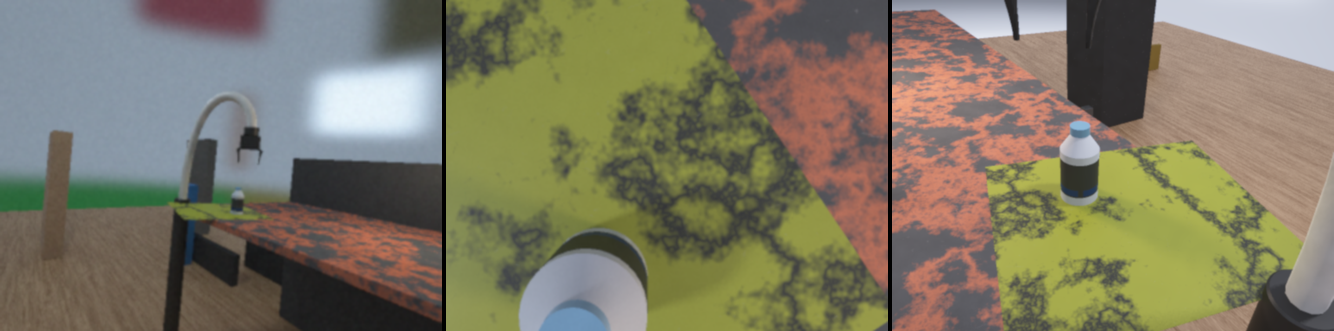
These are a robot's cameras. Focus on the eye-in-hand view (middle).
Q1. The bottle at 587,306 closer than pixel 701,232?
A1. Yes

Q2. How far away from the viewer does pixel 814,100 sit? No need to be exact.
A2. 38 cm

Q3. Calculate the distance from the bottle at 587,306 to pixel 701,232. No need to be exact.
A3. 14 cm

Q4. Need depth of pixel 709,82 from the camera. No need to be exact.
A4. 37 cm

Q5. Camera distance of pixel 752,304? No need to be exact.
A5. 38 cm

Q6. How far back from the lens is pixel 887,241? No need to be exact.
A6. 38 cm

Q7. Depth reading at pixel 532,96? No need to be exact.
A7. 37 cm

